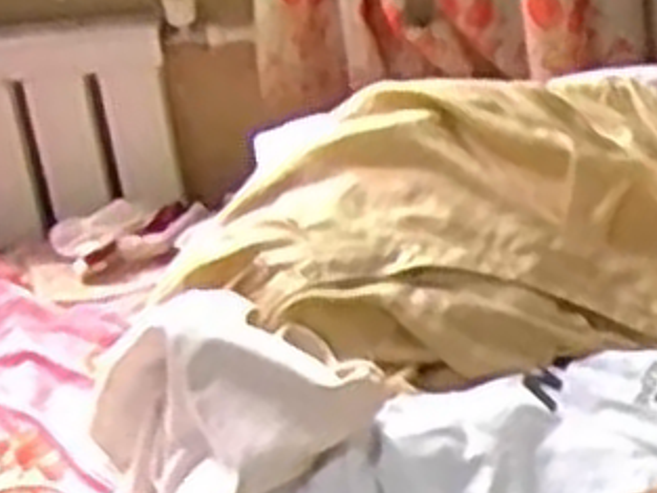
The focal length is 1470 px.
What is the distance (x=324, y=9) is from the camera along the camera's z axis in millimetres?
1703

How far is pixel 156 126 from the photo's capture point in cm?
173.3

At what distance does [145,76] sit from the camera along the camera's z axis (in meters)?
1.678

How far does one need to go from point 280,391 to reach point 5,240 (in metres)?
0.908

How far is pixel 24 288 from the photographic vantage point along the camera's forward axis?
161.0 cm

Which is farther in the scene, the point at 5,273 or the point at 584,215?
the point at 5,273

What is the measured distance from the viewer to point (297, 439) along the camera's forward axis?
3.076 ft

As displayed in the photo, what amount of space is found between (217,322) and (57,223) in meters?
0.752

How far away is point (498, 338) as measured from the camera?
3.219 feet

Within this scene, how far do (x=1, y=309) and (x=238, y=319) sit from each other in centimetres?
67.5

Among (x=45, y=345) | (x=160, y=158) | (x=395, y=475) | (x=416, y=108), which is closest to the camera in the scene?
(x=395, y=475)

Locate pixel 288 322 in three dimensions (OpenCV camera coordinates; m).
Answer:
(-0.027, 0.052, 1.023)

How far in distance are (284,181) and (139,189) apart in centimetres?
67.2

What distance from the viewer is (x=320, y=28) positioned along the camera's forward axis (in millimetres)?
1707

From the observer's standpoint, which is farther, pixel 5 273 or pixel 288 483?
pixel 5 273

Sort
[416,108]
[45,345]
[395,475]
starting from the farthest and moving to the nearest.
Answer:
[45,345]
[416,108]
[395,475]

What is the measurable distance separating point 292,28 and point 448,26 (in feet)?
0.592

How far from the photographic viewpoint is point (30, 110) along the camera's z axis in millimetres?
1637

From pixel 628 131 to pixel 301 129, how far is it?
266 mm

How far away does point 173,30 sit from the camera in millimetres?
1652

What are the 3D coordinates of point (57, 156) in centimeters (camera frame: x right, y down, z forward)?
(-30.9, -10.4, 170.4)

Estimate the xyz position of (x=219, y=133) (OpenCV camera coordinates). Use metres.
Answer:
(-0.127, -0.133, 1.728)

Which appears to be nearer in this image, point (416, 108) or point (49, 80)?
point (416, 108)
